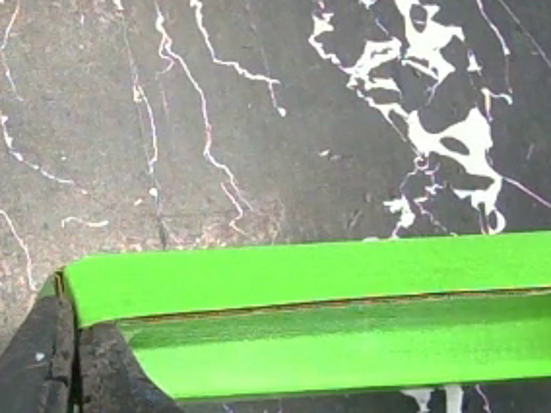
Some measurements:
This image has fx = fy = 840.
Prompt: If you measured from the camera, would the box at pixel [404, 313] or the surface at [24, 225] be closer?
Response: the box at pixel [404, 313]

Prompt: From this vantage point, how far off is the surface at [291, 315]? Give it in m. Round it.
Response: 0.16 m

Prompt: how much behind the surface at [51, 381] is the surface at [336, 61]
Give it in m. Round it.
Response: 0.17 m

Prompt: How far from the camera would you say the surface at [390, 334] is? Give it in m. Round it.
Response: 0.16 m

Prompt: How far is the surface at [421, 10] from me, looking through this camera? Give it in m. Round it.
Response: 0.28 m

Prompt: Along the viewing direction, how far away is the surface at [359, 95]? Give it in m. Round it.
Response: 0.27 m

